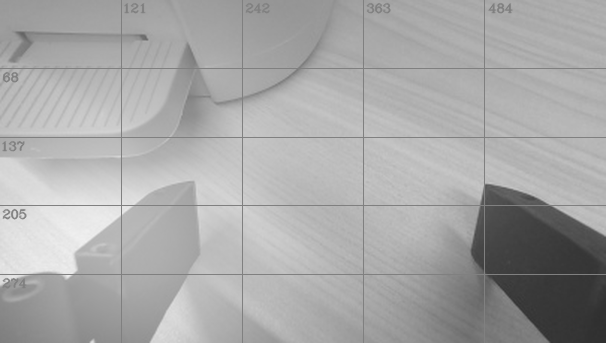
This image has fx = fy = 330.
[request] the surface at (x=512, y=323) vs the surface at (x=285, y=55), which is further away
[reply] the surface at (x=285, y=55)
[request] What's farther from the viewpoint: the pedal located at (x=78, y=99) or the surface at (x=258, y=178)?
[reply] the surface at (x=258, y=178)
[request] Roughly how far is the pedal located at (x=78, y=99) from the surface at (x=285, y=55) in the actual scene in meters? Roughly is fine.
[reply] 0.07m
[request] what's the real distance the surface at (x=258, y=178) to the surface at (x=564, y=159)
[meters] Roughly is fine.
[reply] 0.11m
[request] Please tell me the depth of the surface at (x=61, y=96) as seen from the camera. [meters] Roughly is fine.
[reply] 0.09m
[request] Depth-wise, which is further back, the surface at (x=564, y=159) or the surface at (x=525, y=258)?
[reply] the surface at (x=564, y=159)
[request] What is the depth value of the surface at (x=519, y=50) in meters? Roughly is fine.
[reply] 0.14m
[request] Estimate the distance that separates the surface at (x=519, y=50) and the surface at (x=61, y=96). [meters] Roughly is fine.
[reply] 0.18m
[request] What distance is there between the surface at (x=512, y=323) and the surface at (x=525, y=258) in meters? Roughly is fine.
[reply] 0.03m
